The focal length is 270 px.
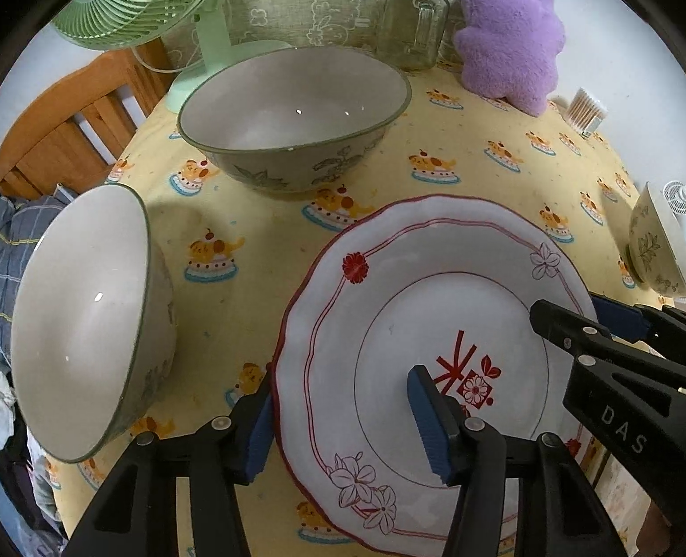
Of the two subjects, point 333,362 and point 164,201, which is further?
point 164,201

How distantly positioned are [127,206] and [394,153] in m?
0.17

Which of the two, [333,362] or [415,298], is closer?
[333,362]

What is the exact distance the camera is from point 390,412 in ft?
0.38

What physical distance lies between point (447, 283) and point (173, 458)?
0.462ft

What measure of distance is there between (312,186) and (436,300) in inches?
3.40

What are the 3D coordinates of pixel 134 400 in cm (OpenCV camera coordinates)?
(-6.9, 3.8, 6.4)

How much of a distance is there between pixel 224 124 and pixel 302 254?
9.5 centimetres

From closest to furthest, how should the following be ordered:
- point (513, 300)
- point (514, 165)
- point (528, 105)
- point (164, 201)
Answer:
point (513, 300) < point (164, 201) < point (514, 165) < point (528, 105)

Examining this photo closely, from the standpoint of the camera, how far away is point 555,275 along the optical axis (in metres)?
0.12

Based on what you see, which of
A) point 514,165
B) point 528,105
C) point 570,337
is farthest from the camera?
point 528,105

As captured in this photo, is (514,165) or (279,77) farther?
(514,165)

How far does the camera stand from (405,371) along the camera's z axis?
12.3 cm

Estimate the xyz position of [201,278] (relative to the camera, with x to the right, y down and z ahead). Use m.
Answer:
(-0.083, -0.001, 0.146)

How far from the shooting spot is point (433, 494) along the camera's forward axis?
95 mm

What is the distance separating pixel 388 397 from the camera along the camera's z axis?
118 millimetres

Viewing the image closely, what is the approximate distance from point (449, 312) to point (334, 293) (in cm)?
6.2

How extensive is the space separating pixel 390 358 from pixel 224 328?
88 mm

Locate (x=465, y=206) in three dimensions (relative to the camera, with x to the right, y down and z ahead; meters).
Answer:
(0.061, -0.037, 0.124)

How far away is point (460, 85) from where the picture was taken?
0.24 metres

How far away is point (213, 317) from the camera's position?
13.8 centimetres

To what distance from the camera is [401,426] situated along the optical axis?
4.47 inches

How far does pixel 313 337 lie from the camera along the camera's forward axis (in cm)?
10.8
